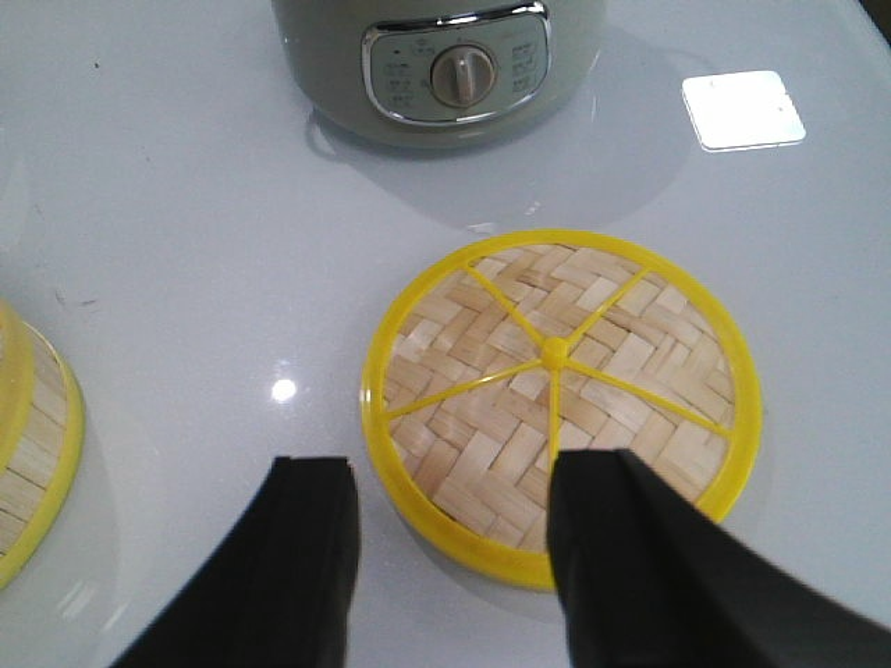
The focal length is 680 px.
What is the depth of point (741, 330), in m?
0.421
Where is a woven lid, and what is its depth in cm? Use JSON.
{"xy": [539, 344], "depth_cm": 37.6}
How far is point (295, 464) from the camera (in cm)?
10.7
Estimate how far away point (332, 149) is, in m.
0.535
